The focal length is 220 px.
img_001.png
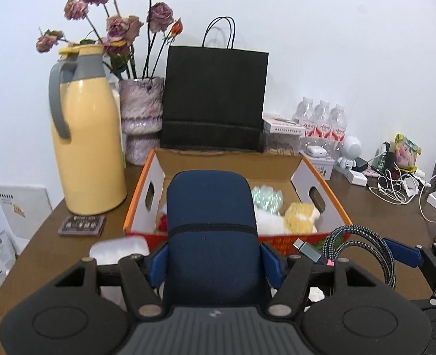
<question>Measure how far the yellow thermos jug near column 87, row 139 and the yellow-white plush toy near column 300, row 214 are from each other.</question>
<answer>The distance from the yellow thermos jug near column 87, row 139 to the yellow-white plush toy near column 300, row 214 is 37 centimeters.</answer>
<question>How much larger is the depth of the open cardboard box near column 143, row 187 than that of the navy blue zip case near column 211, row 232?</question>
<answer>The depth offset of the open cardboard box near column 143, row 187 relative to the navy blue zip case near column 211, row 232 is 20 centimeters.</answer>
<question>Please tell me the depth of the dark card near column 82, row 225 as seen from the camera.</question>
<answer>The distance between the lens and the dark card near column 82, row 225 is 34 centimeters.</answer>
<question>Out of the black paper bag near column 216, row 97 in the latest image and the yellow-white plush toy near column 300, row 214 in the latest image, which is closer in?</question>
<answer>In the depth comparison of the black paper bag near column 216, row 97 in the latest image and the yellow-white plush toy near column 300, row 214 in the latest image, the closer one is the yellow-white plush toy.</answer>
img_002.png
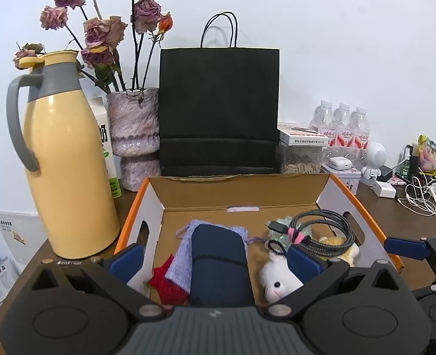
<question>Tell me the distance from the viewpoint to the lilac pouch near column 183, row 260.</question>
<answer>Along the camera's viewing axis, the lilac pouch near column 183, row 260 is 24 centimeters out.</answer>
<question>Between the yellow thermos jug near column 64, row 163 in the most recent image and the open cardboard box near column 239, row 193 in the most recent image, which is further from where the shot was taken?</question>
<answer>When the open cardboard box near column 239, row 193 in the most recent image and the yellow thermos jug near column 64, row 163 in the most recent image are compared by camera distance, the farther is the open cardboard box.</answer>
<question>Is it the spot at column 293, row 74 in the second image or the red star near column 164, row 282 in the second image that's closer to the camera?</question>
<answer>Between the spot at column 293, row 74 in the second image and the red star near column 164, row 282 in the second image, the one that comes first in depth is the red star near column 164, row 282 in the second image.</answer>
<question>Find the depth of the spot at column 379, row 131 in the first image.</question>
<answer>The range from the camera to the spot at column 379, row 131 in the first image is 68 centimeters.</answer>
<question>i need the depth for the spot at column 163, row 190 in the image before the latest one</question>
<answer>The z-distance from the camera to the spot at column 163, row 190 in the image before the latest one is 43 centimeters.</answer>
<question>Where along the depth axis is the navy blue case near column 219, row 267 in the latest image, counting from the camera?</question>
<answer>The range from the camera to the navy blue case near column 219, row 267 in the latest image is 23 centimeters.</answer>
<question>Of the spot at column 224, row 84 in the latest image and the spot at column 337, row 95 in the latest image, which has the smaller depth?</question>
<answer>Between the spot at column 224, row 84 in the latest image and the spot at column 337, row 95 in the latest image, the one that comes first in depth is the spot at column 224, row 84 in the latest image.</answer>
